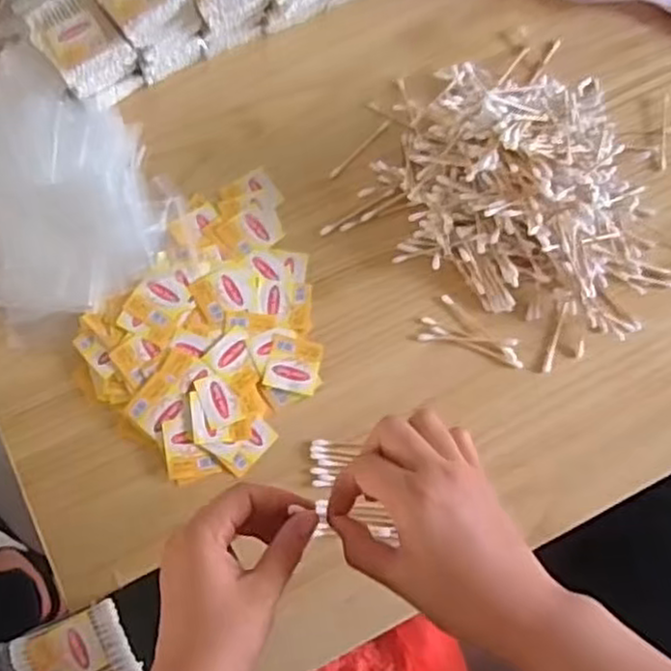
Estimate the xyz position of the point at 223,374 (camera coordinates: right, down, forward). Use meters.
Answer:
(-0.086, 0.029, 0.533)

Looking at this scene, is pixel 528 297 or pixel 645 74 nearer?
pixel 528 297

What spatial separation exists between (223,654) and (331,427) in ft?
0.65

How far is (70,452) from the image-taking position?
513mm

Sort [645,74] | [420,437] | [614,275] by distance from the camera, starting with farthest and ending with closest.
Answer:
1. [645,74]
2. [614,275]
3. [420,437]

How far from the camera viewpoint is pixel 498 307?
57.1 cm

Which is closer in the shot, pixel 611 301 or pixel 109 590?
pixel 109 590

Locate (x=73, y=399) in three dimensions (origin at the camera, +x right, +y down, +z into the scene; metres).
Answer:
(-0.199, 0.049, 0.524)

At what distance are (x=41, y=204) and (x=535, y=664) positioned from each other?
0.46 m

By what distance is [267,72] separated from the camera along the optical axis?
2.069 ft

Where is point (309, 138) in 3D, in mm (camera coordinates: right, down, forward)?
(-25, -164, 612)

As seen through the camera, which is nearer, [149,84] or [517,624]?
[517,624]

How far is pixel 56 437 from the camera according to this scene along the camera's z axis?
51.6cm

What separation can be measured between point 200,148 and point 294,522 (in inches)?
13.15

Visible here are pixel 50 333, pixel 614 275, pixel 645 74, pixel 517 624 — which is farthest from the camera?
pixel 645 74

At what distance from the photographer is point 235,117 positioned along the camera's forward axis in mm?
614

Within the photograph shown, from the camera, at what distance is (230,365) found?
536 millimetres

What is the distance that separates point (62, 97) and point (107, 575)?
379 mm

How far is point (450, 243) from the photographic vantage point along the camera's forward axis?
57.0 cm

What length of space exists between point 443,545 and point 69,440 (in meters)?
0.29

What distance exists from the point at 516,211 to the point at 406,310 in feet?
0.34

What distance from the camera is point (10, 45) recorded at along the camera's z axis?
22.54 inches

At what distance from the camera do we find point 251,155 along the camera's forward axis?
1.970 feet
